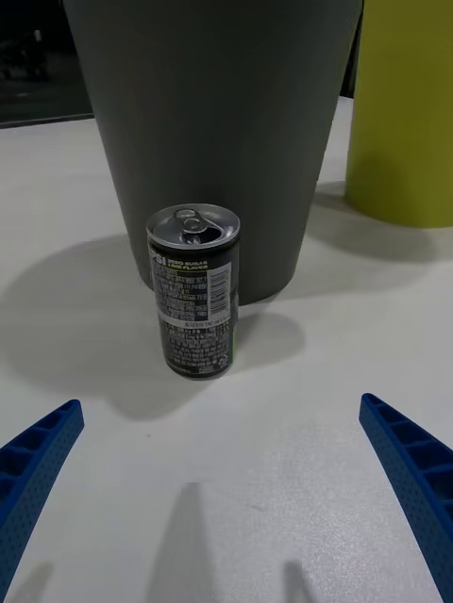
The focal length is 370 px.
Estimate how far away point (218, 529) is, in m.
0.18
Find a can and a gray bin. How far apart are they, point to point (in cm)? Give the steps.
Can: at (193, 262), depth ~ 19.3 cm
Gray bin: at (249, 109), depth ~ 21.1 cm
Gap across the image ~ 9.4 cm
Depth gap = 21.1 - 19.3 = 1.8 cm
Distance = sqrt(gap across the image**2 + depth gap**2) = sqrt(9.4**2 + 1.8**2) = 9.6 cm
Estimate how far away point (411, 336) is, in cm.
28.6
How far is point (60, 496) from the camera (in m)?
0.19
